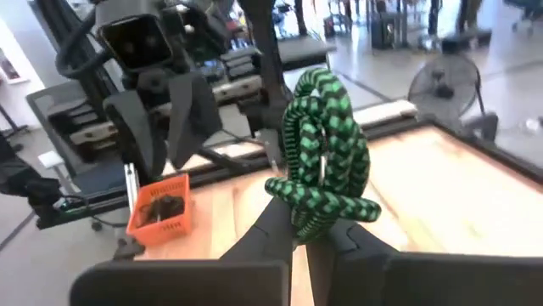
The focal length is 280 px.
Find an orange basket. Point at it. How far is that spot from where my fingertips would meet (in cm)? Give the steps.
Where the fingertips would meet: at (296, 202), depth ~ 10.9 cm
Orange basket: at (153, 234), depth ~ 50.7 cm
Ahead = object depth - fingertip depth = 50.7 - 10.9 = 39.8 cm
Right of the fingertips ~ -22.5 cm
Down from the fingertips ~ 12.7 cm
Total distance = sqrt(ahead**2 + right**2 + down**2) = sqrt(39.8**2 + (-22.5)**2 + 12.7**2) = 47.5 cm
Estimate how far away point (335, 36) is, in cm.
516.0
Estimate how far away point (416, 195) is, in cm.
49.9
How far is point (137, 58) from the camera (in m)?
0.223
